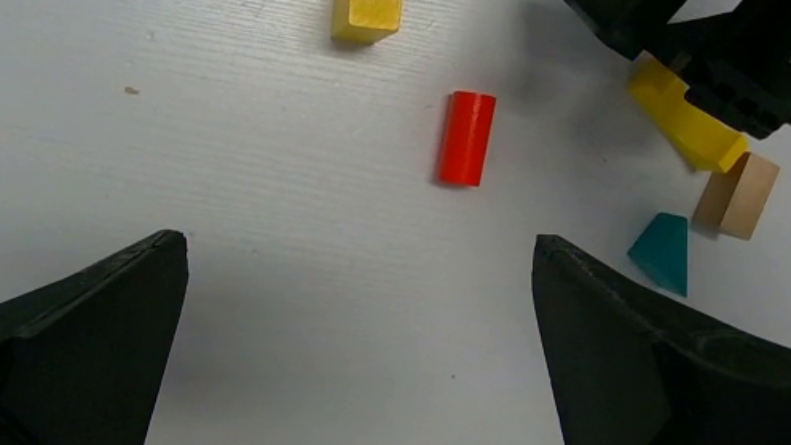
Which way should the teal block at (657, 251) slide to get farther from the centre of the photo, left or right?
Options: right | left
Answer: right
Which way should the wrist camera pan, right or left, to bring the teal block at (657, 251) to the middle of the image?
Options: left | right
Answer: right
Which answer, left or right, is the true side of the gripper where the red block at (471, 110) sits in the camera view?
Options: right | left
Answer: right
